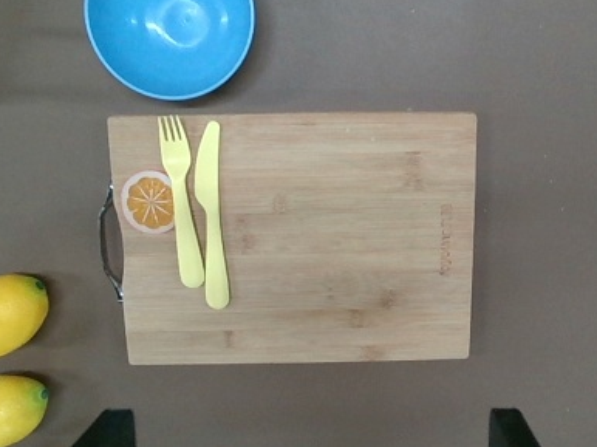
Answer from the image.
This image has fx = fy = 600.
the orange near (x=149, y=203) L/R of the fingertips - left
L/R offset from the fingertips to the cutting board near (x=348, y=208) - 0.007 m right
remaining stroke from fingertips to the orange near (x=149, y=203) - 0.379 m
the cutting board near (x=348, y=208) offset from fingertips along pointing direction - 0.388 m
